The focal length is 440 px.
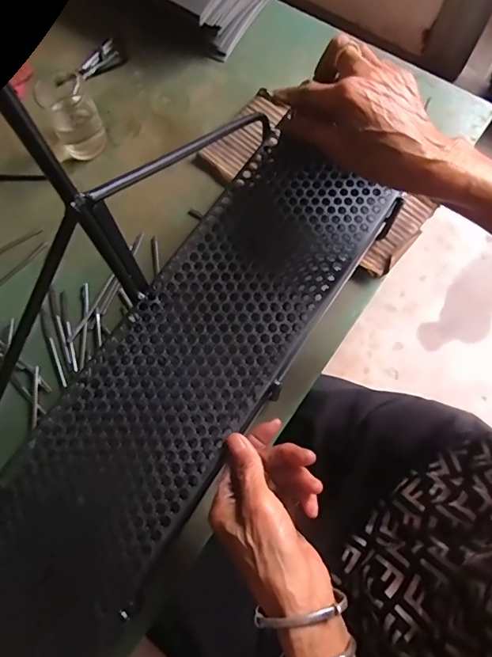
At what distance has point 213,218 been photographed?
418 mm

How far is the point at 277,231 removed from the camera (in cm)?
42.4

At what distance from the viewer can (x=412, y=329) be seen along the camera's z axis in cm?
108.2

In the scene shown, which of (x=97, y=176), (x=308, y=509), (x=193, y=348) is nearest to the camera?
(x=308, y=509)

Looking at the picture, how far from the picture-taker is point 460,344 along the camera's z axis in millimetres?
1105

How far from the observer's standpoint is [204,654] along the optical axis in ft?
1.393

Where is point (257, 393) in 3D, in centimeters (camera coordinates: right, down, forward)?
(1.0, 5.4, 37.0)

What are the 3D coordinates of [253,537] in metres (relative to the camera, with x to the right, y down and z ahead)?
(0.005, 0.141, 0.302)

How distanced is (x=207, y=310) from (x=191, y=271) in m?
0.041

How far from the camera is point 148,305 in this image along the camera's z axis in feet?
1.290

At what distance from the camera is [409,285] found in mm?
1132

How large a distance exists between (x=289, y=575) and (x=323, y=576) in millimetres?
37

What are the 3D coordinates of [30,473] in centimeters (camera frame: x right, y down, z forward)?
(-21.1, 14.2, 43.5)

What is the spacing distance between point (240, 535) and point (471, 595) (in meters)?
0.145

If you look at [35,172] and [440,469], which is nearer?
[440,469]

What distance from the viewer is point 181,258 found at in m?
0.409

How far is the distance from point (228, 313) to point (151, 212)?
18.7 cm

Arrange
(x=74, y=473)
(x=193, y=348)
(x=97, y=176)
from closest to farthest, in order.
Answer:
(x=193, y=348)
(x=74, y=473)
(x=97, y=176)

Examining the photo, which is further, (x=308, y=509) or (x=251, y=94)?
(x=251, y=94)

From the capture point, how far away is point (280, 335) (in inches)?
15.08

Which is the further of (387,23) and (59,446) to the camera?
(387,23)

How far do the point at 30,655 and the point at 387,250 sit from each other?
50.0cm

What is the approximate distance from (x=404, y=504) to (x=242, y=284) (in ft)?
0.780
